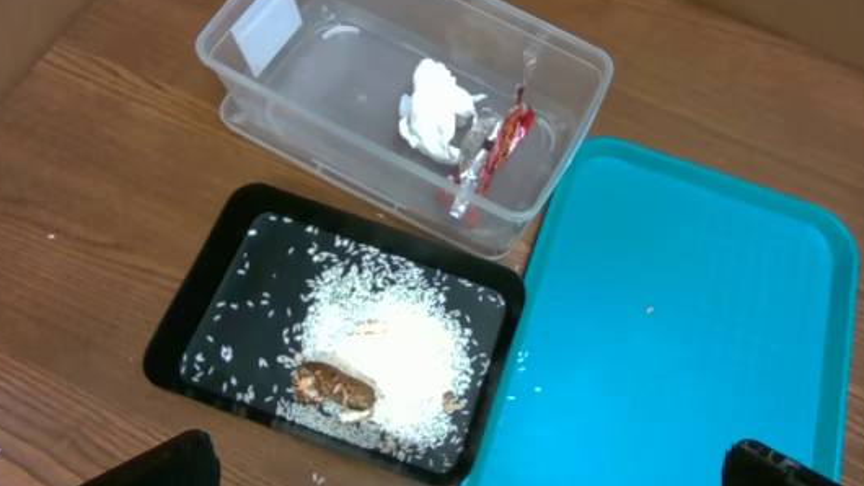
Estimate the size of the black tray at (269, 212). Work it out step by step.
Real size: about 27.7 cm
Opposite edges: (188, 277), (494, 385)
Size in the image = sqrt((494 - 188)^2 + (385 - 277)^2) = 324 px
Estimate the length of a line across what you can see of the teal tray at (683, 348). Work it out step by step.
Real size: about 30.0 cm
Opposite edges: (516, 341), (841, 443)
Size in the image = sqrt((841 - 516)^2 + (443 - 341)^2) = 341 px
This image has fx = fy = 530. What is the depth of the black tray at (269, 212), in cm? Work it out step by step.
Distance from the camera = focal length * real size / size in the image = 530 * 27.7 / 324 = 45.3 cm
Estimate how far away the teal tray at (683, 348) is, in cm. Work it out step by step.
Distance from the camera = focal length * real size / size in the image = 530 * 30.0 / 341 = 46.6 cm
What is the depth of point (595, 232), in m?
0.510
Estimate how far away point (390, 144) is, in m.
0.516
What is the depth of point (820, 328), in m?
0.499
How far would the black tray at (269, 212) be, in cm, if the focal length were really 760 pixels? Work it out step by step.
Distance from the camera = focal length * real size / size in the image = 760 * 27.7 / 324 = 65.0 cm
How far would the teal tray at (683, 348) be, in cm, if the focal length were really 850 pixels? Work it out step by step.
Distance from the camera = focal length * real size / size in the image = 850 * 30.0 / 341 = 74.8 cm
